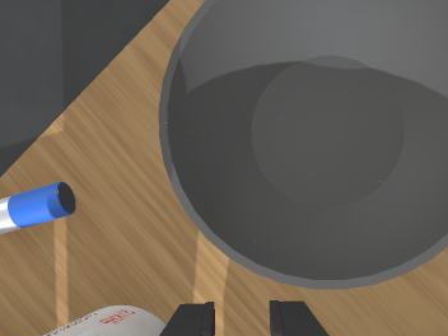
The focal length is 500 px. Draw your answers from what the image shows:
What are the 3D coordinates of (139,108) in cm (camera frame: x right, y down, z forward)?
(-3.5, -2.4, 21.4)

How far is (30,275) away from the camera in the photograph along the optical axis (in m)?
0.219

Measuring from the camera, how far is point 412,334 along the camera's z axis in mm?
185

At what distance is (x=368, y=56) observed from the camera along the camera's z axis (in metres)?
0.190

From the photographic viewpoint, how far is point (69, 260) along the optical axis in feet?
0.708

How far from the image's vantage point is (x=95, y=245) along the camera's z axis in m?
0.214

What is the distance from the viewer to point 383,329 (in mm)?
187

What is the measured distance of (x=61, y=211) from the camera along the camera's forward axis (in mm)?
205

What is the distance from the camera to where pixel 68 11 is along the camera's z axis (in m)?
0.224

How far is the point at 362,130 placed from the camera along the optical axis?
0.191m
